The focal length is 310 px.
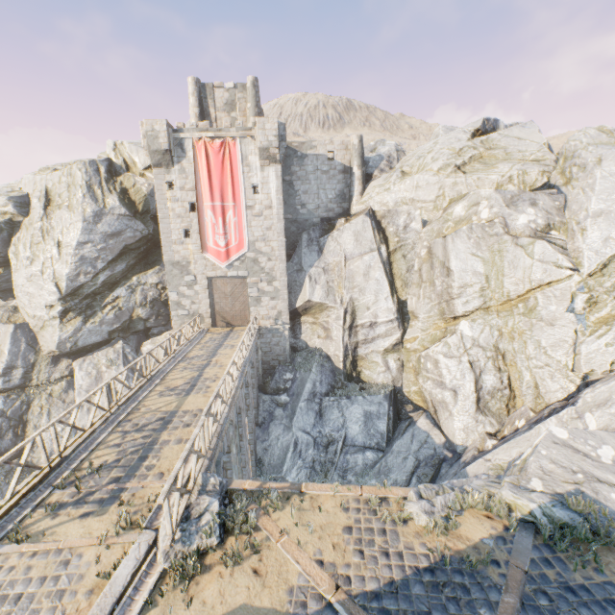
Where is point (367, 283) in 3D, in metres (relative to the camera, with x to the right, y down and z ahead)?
(4.41, -1.73, 22.56)

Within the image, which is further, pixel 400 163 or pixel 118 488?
pixel 400 163

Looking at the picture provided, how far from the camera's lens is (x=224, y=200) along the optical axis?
72.9ft

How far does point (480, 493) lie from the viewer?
23.0 ft

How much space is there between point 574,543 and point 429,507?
8.66 feet

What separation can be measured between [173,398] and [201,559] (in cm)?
772

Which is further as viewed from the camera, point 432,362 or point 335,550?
point 432,362

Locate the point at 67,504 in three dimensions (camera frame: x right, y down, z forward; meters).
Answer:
(-5.70, 4.68, 7.32)

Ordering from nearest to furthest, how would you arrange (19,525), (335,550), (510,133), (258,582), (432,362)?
(258,582) < (335,550) < (19,525) < (432,362) < (510,133)

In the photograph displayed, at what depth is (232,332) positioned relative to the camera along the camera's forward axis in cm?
2253

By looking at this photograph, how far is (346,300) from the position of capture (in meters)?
23.0

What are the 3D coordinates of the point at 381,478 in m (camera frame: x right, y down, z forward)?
(4.00, 9.29, 16.75)

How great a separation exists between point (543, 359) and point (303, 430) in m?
13.7

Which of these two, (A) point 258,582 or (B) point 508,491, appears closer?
(A) point 258,582

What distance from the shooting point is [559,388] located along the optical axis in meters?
13.3

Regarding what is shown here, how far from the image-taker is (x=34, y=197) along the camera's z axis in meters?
24.3

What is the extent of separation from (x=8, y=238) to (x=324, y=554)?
32624 millimetres

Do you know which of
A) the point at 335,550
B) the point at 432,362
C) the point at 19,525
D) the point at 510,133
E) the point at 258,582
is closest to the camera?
the point at 258,582

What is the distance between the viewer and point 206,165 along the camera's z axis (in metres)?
21.5

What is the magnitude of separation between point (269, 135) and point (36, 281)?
2019 cm

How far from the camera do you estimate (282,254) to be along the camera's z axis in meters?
23.2

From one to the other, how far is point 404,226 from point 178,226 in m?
16.7

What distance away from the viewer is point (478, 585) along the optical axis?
5320 millimetres
